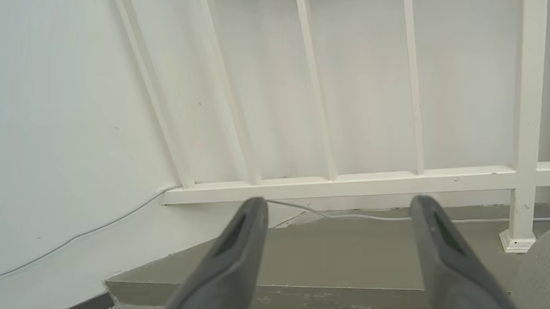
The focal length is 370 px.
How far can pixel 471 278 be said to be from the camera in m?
0.072

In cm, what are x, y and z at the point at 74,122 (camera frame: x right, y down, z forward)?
(-44.1, -6.9, 86.8)

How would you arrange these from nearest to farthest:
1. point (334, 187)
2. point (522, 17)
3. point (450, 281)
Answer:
1. point (450, 281)
2. point (522, 17)
3. point (334, 187)

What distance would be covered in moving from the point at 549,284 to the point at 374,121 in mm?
678

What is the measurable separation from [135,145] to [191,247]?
0.318 m

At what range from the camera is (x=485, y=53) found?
2.651 feet

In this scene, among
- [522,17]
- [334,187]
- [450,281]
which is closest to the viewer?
[450,281]

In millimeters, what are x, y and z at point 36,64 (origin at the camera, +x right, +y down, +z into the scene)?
(-488, -185, 817)

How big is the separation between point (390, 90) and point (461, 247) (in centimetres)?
89.8

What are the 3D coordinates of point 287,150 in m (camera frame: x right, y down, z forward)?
(0.038, -0.011, 1.067)

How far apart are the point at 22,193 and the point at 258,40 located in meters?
0.653

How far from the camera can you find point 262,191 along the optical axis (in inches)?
33.77

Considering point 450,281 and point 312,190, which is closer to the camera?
point 450,281

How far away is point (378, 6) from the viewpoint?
862mm

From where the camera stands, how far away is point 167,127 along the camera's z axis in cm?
89.6

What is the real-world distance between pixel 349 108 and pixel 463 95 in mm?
293

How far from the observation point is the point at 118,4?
82.0 centimetres

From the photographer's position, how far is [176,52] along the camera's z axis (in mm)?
919

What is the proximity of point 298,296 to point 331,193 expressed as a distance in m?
0.237

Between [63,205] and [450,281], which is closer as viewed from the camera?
[450,281]

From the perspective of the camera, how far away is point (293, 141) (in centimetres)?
104.9

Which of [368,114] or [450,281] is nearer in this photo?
[450,281]

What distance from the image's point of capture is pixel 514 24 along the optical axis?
2.505ft
